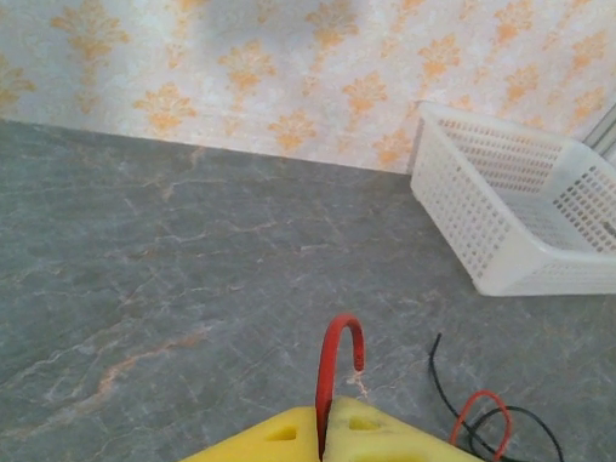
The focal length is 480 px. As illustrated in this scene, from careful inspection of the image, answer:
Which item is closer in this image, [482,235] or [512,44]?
[482,235]

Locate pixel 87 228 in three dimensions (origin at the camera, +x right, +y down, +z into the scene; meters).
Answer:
(-0.175, -0.002, 0.384)

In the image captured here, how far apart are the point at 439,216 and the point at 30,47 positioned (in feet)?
1.44

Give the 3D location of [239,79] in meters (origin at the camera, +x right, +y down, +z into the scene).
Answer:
(-0.069, -0.153, 0.493)

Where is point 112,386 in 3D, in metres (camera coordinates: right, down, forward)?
(-0.122, 0.097, 0.297)

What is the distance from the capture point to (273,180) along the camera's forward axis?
530mm

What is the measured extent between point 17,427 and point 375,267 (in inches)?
12.80

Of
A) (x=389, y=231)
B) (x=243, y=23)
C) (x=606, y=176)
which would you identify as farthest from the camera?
(x=606, y=176)

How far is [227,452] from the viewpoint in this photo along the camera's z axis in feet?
0.23

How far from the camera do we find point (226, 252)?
1.379 feet

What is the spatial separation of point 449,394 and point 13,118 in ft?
1.51

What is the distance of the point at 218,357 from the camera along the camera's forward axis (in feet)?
1.11

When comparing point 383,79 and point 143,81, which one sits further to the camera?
point 383,79

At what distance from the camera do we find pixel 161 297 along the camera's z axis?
0.36 meters

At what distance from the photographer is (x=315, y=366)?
1.195ft

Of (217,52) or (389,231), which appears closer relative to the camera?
(217,52)

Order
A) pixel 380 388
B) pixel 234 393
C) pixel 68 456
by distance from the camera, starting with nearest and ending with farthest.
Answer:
pixel 68 456, pixel 234 393, pixel 380 388

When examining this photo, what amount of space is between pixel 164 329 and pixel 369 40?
0.36 meters

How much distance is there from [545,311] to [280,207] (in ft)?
1.07

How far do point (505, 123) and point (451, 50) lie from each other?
15.5 centimetres

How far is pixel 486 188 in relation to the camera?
464 millimetres

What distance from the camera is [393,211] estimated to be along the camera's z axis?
573 mm

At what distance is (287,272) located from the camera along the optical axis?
16.96 inches
